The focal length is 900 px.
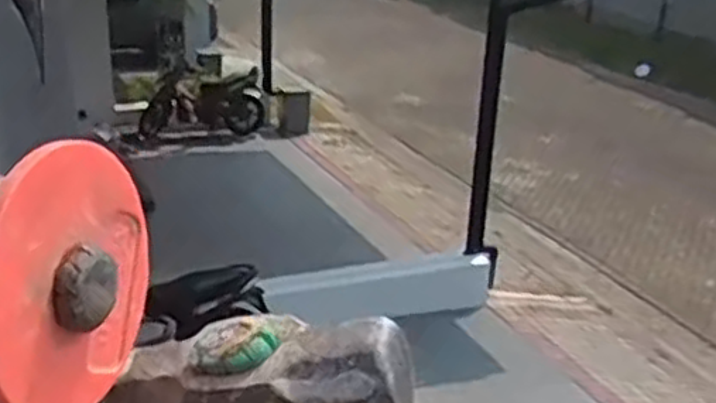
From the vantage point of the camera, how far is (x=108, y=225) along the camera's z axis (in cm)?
25.9

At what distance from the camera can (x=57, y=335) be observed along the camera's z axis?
0.237 metres

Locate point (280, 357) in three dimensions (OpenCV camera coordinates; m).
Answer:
(-0.023, 0.047, 0.268)

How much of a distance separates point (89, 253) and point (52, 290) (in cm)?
1.5

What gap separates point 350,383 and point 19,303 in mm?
96

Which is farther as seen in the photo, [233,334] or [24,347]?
[233,334]

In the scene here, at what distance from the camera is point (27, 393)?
0.745ft

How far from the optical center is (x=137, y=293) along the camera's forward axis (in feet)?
0.913

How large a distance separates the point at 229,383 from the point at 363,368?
41 mm

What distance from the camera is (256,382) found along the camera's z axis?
26.0 cm

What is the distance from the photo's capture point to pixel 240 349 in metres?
0.266

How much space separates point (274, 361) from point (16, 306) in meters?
0.080

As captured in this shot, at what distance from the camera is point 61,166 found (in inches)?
9.22

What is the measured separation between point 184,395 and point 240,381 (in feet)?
0.066

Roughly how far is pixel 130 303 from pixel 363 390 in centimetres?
7.8

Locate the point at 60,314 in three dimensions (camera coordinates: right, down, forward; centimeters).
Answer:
(-8.0, 3.0, 23.4)

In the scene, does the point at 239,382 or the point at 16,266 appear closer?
the point at 16,266

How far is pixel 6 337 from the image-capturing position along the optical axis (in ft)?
0.710

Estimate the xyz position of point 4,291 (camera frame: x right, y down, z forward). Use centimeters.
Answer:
(-8.8, 2.2, 21.5)

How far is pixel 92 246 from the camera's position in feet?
0.802
